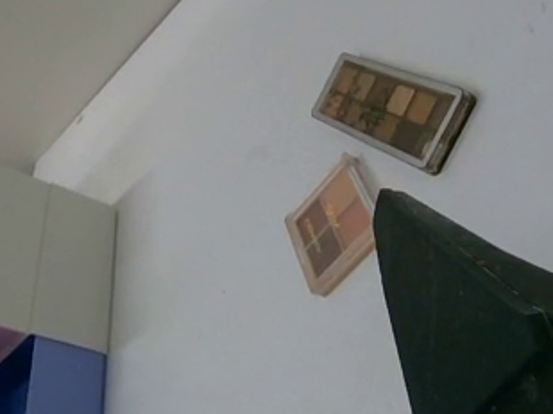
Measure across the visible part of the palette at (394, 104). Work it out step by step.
Physical size ~ 5.0 cm
Endpoints: (375, 145), (409, 74)
Size in the image = sqrt((409 - 375)**2 + (145 - 74)**2) = 79 px
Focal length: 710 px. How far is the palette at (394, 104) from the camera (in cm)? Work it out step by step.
Depth = focal length * physical size / size in the image = 710 * 5.0 / 79 = 44.9 cm
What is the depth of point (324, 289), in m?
0.437
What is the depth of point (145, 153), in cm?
76.6
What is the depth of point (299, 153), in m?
0.523
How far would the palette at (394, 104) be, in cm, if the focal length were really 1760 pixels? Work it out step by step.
Depth = focal length * physical size / size in the image = 1760 * 5.0 / 79 = 111.4 cm
